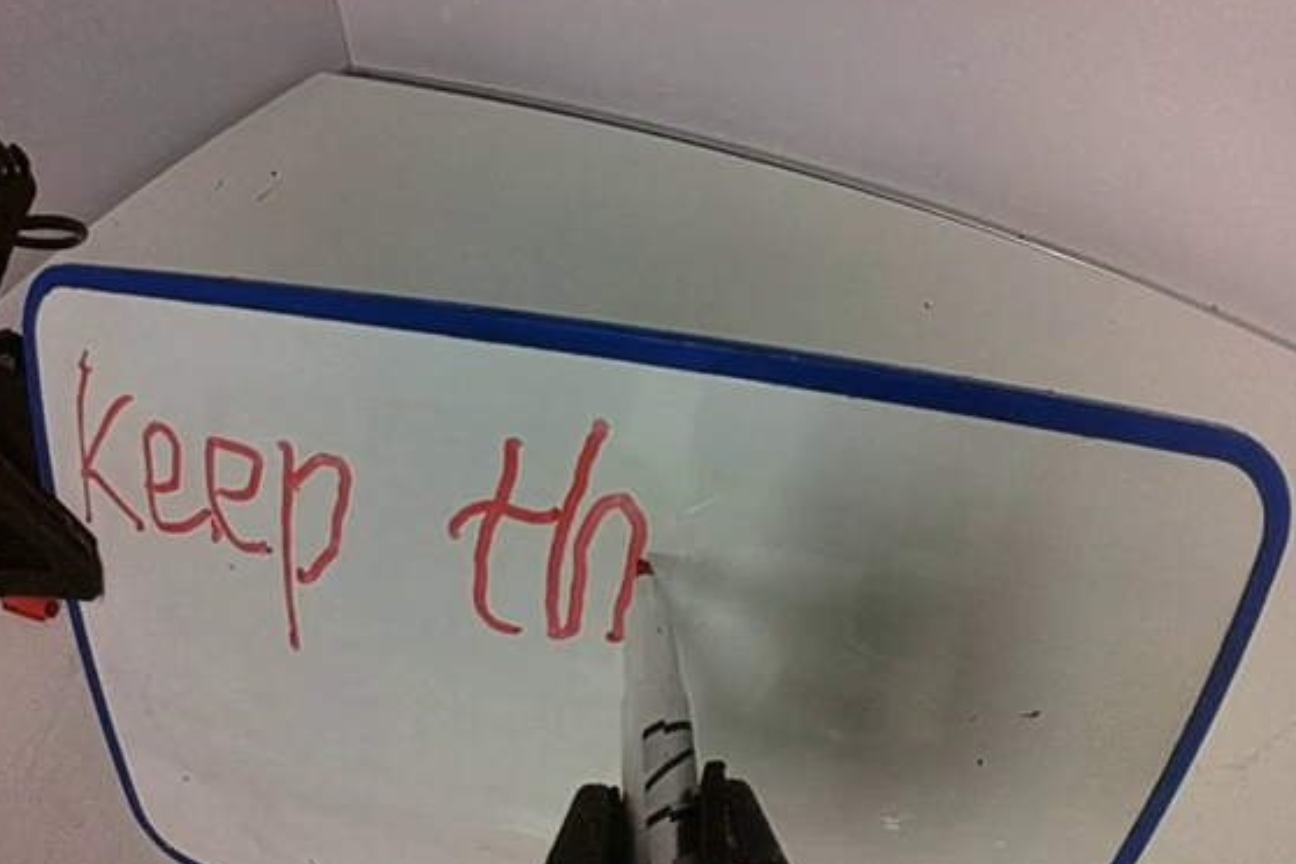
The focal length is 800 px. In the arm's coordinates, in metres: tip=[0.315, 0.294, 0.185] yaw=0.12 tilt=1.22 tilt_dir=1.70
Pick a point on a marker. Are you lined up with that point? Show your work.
Marker: at (660, 704)
Going straight down, the gripper lands at: (677, 817)
Gap right in the image ≈ -0.002 m
Gap up in the image ≈ 0.016 m
Image right, in the arm's axes = (cos(yaw), sin(yaw)) = (cos(0.12), sin(0.12)) = (0.993, 0.120)
Image up, in the arm's axes = (-sin(yaw), cos(yaw)) = (-0.120, 0.993)
Move = gap right × image right + gap up × image up = -0.002 × (0.993, 0.120) + 0.016 × (-0.120, 0.993) = (-0.004, 0.016) m
New position = tip + move = (0.315, 0.294) + (-0.004, 0.016) = (0.311, 0.310) m
Length of the move = √((-0.004)² + 0.016²) = 0.016 m
Lined up (within 0.02 m)? 0.016 < 0.02, so yes
